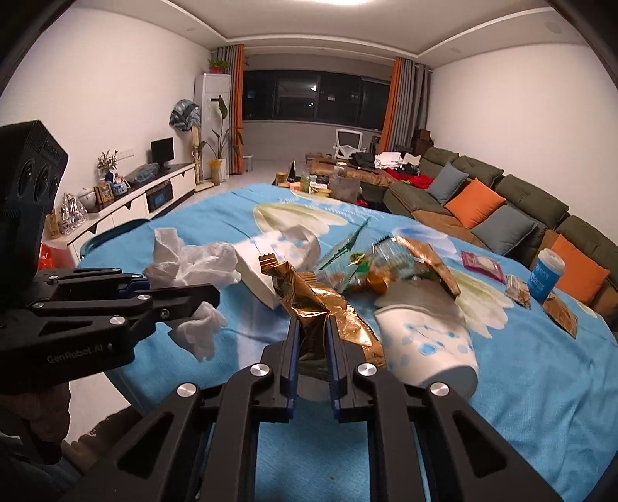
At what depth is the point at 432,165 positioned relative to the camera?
2289 mm

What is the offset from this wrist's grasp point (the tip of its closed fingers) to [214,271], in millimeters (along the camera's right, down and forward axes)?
(-58, -35, 3)

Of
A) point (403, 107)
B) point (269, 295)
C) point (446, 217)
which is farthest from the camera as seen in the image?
point (403, 107)

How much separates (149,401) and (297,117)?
4.868m

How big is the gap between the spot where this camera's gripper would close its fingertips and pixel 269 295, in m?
0.080

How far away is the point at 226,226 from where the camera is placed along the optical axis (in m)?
0.333

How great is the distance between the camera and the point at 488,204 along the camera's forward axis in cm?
128.6

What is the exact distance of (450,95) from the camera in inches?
82.27

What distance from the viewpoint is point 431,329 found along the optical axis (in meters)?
0.157

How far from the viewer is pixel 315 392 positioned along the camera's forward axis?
13.8 centimetres

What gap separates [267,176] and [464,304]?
12.111ft

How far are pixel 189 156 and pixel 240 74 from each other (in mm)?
1506

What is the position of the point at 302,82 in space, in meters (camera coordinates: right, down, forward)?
(-0.162, -3.540, 3.489)

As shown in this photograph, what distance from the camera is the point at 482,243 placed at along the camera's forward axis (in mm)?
1210

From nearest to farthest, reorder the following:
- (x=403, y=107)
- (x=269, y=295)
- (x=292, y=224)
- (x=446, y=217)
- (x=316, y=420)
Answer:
(x=316, y=420)
(x=269, y=295)
(x=292, y=224)
(x=446, y=217)
(x=403, y=107)

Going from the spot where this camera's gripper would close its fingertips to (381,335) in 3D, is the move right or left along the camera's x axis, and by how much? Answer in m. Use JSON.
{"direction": "right", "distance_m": 0.051}

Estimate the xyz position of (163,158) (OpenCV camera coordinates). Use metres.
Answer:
(-1.711, -1.287, 2.142)

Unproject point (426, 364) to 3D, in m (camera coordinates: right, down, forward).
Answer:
(0.068, 0.057, 0.121)

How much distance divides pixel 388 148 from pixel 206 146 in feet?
8.784

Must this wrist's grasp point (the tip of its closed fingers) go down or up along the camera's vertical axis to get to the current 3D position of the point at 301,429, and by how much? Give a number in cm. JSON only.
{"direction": "down", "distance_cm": 6.1}

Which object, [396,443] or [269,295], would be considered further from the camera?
[269,295]

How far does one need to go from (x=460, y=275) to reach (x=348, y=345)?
10.62 inches

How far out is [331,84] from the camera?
3.500m

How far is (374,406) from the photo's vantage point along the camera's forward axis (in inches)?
2.50

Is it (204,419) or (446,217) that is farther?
(446,217)

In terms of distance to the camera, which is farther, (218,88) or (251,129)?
(251,129)

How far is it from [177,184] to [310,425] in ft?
9.014
